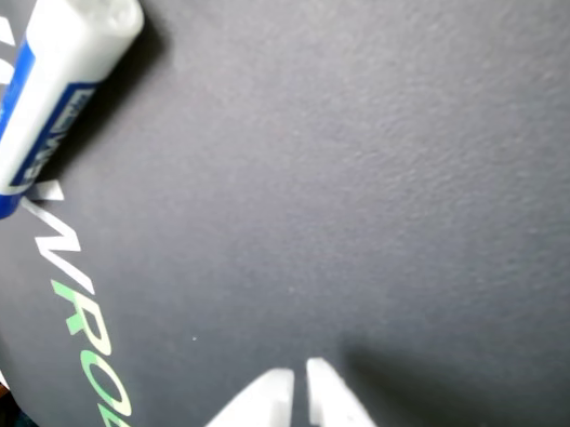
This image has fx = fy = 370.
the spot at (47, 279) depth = 18 cm
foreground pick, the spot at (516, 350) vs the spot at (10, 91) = The spot at (516, 350)
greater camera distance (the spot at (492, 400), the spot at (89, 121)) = The spot at (89, 121)
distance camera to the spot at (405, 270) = 7 cm
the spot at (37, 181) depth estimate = 14 cm
